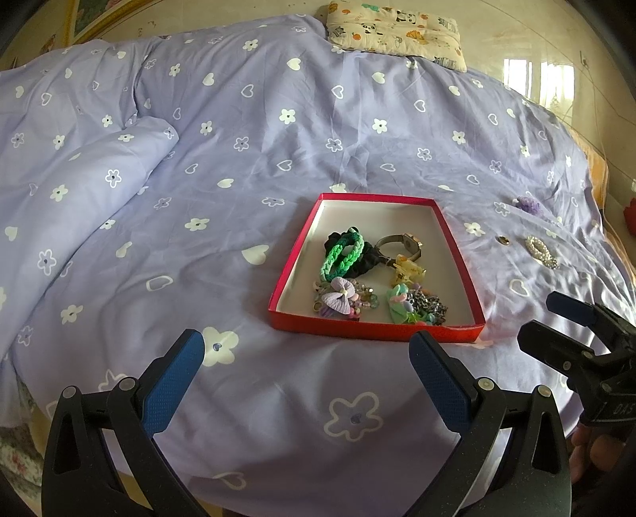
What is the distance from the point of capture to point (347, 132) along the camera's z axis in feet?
1.809

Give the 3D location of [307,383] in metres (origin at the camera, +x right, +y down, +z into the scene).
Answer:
(0.001, 0.092, 0.168)

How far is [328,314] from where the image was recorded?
22.4 cm

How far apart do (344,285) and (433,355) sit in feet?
0.529

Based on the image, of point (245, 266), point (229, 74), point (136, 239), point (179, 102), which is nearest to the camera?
point (245, 266)

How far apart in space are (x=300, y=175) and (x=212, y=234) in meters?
0.250

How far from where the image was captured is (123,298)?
0.804 ft

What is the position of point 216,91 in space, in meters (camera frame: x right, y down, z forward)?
(-0.244, -0.463, 0.518)

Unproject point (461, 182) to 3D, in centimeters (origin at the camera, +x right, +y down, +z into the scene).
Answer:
(38.1, -19.3, 49.3)

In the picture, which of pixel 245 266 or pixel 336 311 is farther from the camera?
pixel 245 266

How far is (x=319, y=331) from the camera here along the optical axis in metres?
0.215

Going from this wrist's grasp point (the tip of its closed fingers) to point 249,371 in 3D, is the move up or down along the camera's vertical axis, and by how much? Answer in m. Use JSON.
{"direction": "down", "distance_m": 0.055}

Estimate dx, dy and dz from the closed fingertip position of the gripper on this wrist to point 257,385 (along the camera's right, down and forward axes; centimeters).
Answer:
(-3.8, 6.1, 4.0)

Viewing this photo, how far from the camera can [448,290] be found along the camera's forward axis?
0.826 ft

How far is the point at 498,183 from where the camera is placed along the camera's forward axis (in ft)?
1.623

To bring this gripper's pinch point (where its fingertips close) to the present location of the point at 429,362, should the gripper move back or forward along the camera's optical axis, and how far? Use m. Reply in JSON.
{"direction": "back", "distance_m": 0.046}

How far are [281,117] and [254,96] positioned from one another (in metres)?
0.099

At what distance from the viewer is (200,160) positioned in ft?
1.832

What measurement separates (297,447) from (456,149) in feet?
2.417

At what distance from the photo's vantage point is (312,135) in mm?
554

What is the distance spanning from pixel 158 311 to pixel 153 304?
0.046ft

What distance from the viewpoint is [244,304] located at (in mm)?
249

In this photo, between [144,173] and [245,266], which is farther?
[144,173]

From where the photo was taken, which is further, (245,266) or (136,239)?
(136,239)

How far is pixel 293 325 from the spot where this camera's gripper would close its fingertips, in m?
0.093

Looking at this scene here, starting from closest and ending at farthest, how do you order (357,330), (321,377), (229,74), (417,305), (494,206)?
1. (321,377)
2. (357,330)
3. (417,305)
4. (494,206)
5. (229,74)

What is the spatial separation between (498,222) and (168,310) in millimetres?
560
